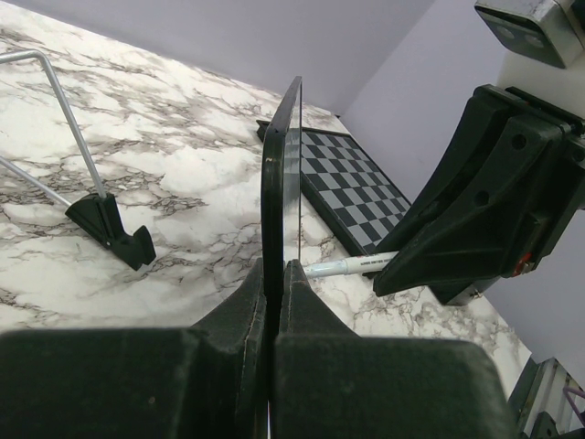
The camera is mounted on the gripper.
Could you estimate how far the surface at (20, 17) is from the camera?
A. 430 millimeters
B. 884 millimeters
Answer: A.
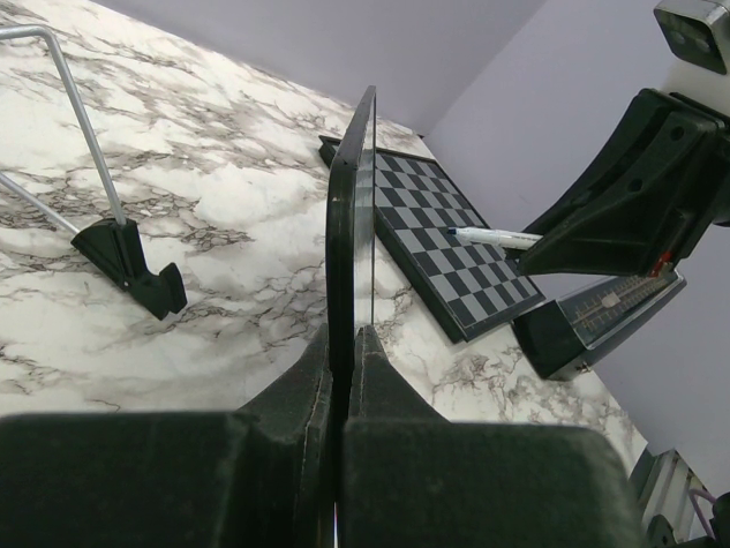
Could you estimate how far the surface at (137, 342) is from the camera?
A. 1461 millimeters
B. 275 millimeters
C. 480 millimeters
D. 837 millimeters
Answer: B.
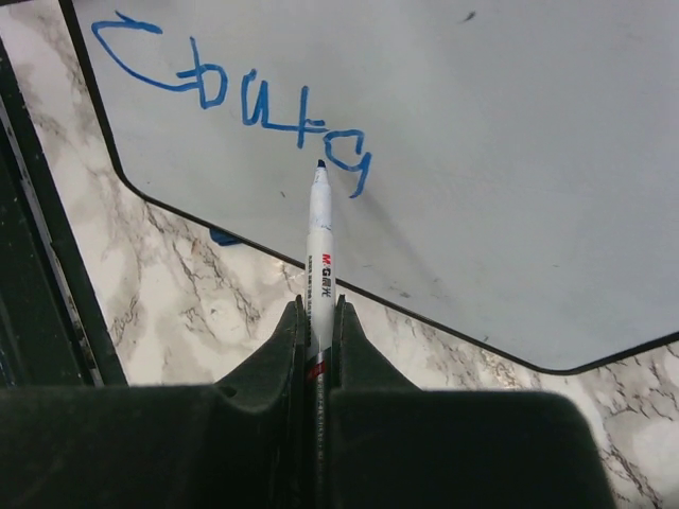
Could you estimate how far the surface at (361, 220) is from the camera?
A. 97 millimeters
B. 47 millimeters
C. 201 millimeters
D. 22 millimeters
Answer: C.
